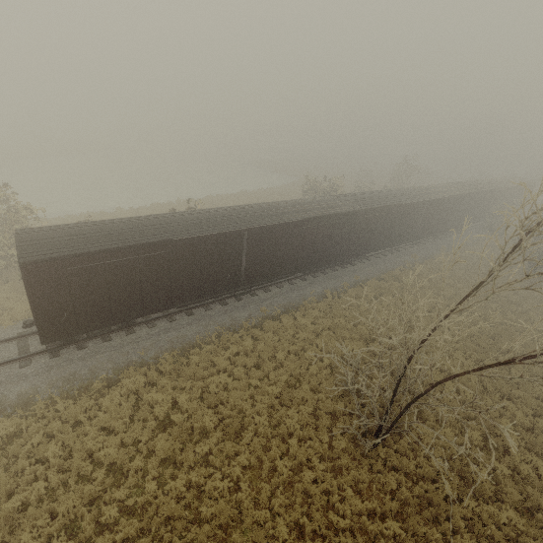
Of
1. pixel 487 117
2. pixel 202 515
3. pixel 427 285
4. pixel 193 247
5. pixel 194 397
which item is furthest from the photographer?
pixel 487 117

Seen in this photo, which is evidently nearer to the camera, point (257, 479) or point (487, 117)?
point (257, 479)

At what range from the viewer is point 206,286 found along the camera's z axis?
15865 mm

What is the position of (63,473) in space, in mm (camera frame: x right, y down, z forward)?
(-6621, 6402, 9895)

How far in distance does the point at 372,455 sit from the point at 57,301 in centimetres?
1286

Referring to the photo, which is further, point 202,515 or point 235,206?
point 235,206

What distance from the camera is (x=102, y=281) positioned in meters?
12.5

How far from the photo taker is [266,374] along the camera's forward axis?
573 inches

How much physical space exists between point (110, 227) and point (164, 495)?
10.2 metres

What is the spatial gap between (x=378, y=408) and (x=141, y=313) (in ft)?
36.1

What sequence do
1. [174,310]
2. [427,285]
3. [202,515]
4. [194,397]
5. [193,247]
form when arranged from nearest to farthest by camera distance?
1. [202,515]
2. [194,397]
3. [193,247]
4. [174,310]
5. [427,285]

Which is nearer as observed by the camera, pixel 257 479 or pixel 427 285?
pixel 257 479

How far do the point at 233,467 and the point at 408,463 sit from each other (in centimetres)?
609

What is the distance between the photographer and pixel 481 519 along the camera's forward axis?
10.2 m

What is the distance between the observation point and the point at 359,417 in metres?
13.1

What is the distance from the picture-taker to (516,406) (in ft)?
47.1

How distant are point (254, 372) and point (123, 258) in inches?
294

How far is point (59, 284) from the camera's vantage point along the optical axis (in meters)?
11.6

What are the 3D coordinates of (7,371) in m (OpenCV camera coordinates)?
(-10.53, 3.95, 12.22)

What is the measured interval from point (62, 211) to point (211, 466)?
31299 mm

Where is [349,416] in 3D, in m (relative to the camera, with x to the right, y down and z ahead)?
(3.12, 5.83, 13.02)

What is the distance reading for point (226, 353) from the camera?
14722mm
